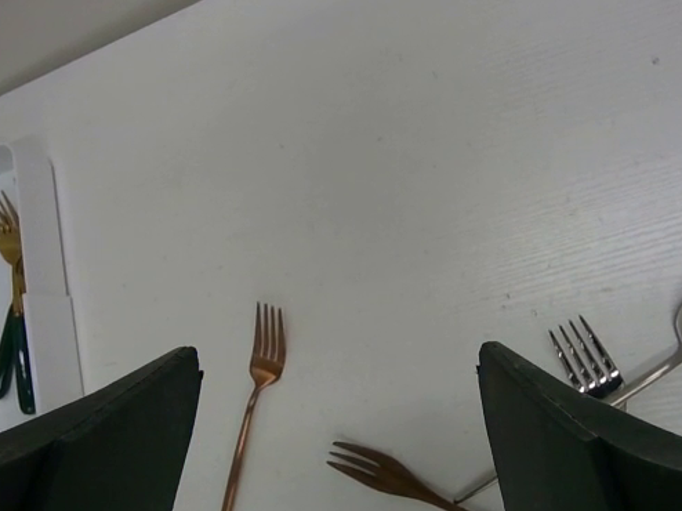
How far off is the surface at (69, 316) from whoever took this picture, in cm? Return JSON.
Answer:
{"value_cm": 45.7}
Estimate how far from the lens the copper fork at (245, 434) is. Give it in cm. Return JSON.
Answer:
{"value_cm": 38.8}
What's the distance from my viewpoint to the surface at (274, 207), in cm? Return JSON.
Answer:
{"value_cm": 40.5}
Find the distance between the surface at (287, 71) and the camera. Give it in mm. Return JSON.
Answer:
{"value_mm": 415}
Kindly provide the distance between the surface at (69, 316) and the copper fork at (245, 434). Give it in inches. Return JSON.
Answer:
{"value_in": 7.4}
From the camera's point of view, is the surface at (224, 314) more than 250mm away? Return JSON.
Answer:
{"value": true}
